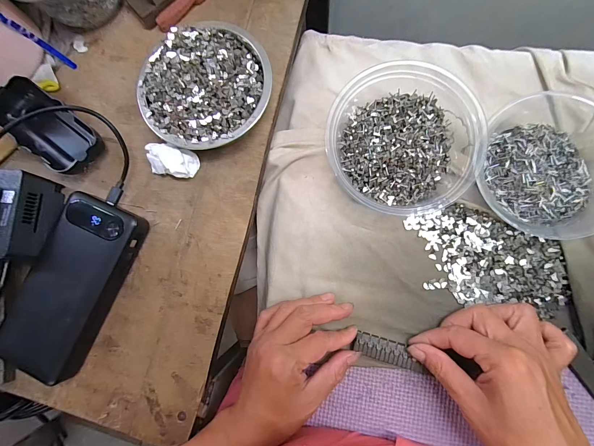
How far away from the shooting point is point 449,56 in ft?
1.03

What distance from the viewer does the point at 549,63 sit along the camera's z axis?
30.1cm

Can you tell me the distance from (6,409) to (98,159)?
10.03 inches

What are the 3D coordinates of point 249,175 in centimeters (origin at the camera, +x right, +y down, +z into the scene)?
(-4.5, -4.5, 27.5)

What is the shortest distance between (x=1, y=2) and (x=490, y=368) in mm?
497

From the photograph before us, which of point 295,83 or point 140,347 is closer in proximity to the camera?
point 140,347

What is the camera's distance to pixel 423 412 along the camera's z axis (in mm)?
259

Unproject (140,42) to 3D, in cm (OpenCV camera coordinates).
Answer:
(-16.5, -19.0, 30.5)

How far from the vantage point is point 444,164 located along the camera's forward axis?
0.27 metres

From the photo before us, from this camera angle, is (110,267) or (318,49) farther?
(318,49)

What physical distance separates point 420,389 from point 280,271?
0.17 m

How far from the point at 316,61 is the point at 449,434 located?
389 mm

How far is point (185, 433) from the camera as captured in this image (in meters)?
0.25

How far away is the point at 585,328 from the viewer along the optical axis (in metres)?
0.24

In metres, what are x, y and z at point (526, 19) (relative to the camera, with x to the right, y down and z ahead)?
(0.350, -0.310, 0.443)

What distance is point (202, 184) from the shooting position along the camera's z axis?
0.908ft

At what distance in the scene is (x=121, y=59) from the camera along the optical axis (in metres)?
0.30

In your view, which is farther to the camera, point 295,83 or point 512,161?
point 295,83

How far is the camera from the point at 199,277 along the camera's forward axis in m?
0.26

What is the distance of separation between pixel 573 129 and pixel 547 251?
12.7 cm

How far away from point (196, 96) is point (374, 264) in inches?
8.81
